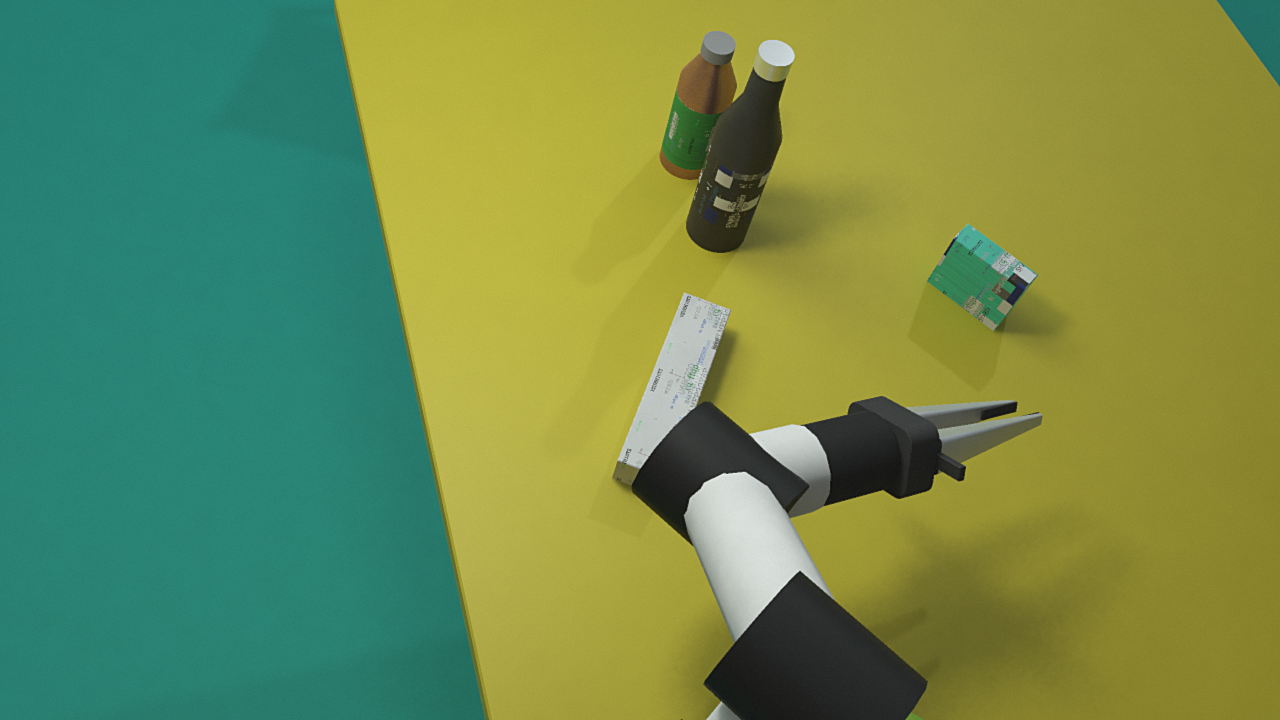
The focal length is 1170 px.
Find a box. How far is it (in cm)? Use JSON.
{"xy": [981, 277], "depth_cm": 110.0}
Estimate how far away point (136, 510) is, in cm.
181.2
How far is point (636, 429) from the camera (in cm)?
97.2
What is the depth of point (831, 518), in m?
0.996
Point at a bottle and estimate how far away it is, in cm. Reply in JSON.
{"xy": [699, 106], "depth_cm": 108.6}
